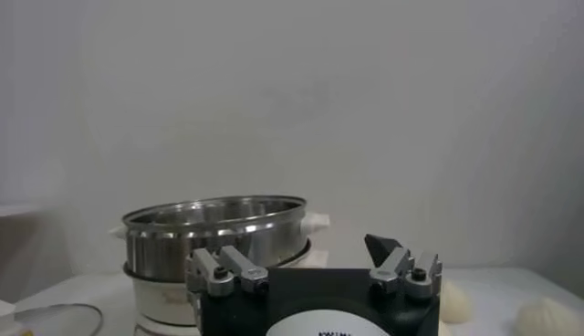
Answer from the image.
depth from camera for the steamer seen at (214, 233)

36.7 centimeters

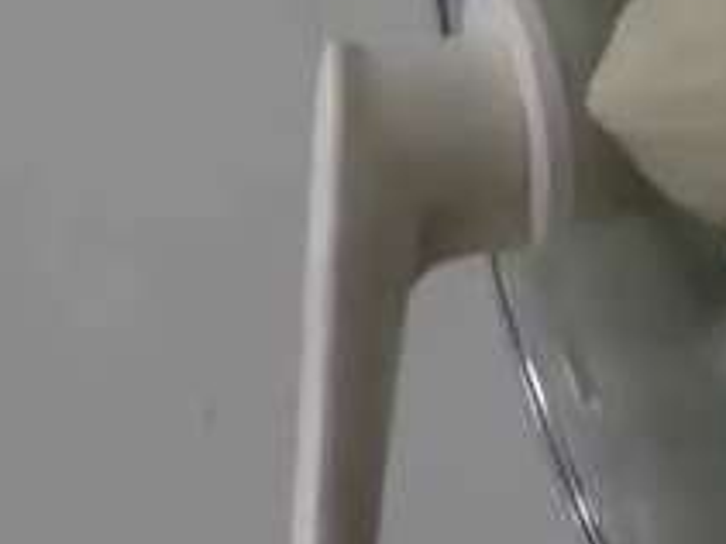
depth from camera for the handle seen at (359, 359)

20.9 centimeters

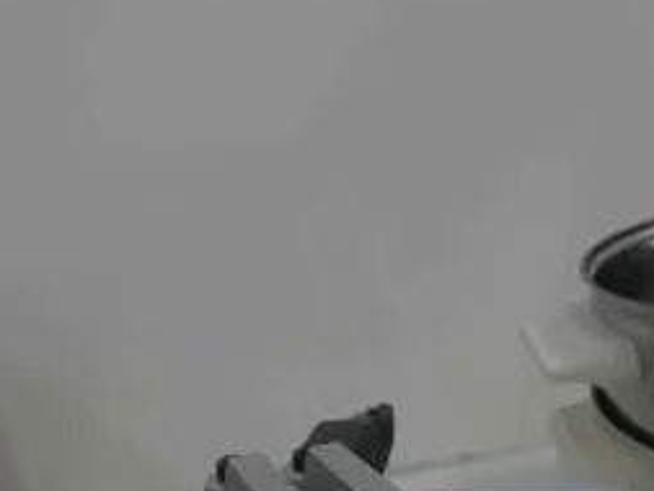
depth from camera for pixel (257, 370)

75.2 centimeters

